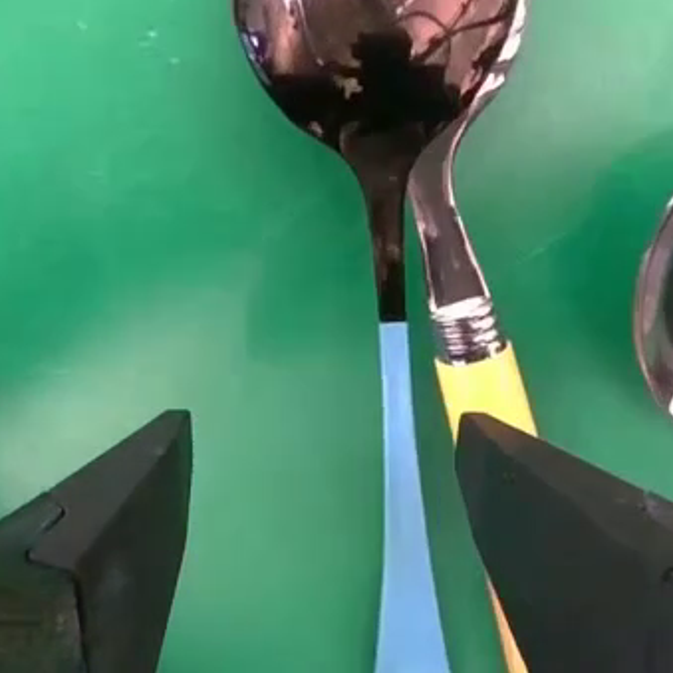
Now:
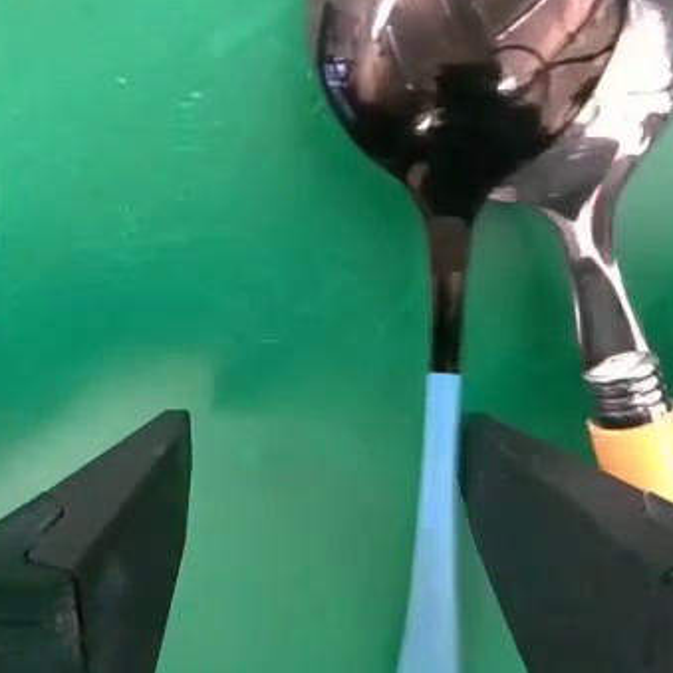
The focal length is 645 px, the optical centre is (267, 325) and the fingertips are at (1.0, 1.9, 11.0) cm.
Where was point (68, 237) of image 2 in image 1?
[44, 179]
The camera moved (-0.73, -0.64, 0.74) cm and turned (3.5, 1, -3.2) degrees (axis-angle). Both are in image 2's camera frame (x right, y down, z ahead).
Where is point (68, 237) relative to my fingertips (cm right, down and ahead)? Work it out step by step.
Same point in image 1: (44, 179)
Lens distortion: small
Corrected for the turn = (44, 179) rotated by (-3.5, -1, 3.2) degrees = (42, 207)
Shift in y = 207 - 237 = -30 px
Pixels from centre = 207 - 325 = -118 px
Depth = (focal length · move down - pixels from centre · move ahead) / shift = (645 · (-0.64) - (-118) · 0.74) / (-30) = (-412.8 - (-87.32)) / (-30) = -325.48 / (-30) = 10.8 cm
Right of the camera = (x - centre x) · depth / focal length = (68 - 267) · 10.8 / 645 = -3.3 cm
Down from the camera = (y - centre y) · depth / focal length = (237 - 325) · 10.8 / 645 = -1.5 cm
From the fingertips = (right, down, depth) - fingertips = (-3.3, -1.5, 10.8) - (1.0, 1.9, 11.0) = (-4.3, -3.4, -0.2) cm
Between the fingers? no
